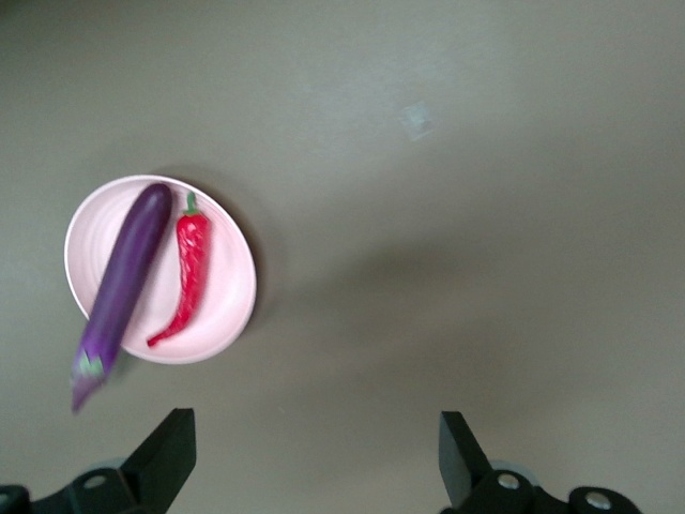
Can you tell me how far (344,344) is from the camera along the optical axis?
45.9cm

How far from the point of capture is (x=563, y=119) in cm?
37.2

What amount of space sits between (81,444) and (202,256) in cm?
33.0

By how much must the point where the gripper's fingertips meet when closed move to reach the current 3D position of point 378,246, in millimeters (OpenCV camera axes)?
(43, -77, 258)

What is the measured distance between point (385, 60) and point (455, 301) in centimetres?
24.4

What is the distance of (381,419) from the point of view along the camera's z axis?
0.486m

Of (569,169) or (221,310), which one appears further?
(221,310)

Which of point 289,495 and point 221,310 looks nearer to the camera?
point 221,310

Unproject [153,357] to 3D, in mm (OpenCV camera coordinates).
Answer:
(-212, 105, 455)

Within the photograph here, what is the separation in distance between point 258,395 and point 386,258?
0.226m

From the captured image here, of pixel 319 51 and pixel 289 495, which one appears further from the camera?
pixel 289 495

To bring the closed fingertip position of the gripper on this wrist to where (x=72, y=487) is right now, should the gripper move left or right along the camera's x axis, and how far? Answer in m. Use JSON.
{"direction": "left", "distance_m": 0.057}

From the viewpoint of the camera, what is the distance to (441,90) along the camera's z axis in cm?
37.2

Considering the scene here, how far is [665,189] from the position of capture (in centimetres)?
38.5

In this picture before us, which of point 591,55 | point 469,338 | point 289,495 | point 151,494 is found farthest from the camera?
point 289,495

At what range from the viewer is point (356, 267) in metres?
0.430

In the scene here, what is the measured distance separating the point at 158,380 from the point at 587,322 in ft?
1.595

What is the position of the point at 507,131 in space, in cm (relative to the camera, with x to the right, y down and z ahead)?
(14.9, -12.0, 37.9)

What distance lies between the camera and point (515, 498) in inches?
3.83

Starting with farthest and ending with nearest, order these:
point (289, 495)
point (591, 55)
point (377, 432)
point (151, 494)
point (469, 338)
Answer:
point (289, 495), point (377, 432), point (469, 338), point (591, 55), point (151, 494)

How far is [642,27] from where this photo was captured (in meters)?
0.346

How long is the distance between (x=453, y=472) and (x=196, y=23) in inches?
15.89

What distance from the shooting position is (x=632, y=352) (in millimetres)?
438

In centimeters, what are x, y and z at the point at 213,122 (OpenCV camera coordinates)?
(-12.6, -13.3, 39.5)

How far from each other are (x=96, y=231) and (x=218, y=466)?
32.4cm

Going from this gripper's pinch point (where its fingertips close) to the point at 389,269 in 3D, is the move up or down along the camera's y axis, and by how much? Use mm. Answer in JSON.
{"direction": "up", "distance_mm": 54}

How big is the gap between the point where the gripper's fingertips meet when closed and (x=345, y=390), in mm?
325
